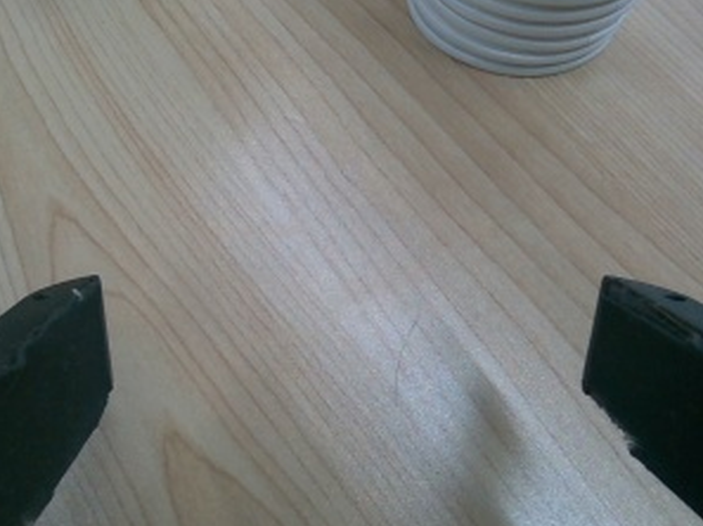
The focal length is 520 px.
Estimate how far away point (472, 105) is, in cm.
16.0
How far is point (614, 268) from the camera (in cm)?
13.6
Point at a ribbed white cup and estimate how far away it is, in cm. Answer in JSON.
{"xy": [519, 27], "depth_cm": 14.9}
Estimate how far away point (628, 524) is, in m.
0.11
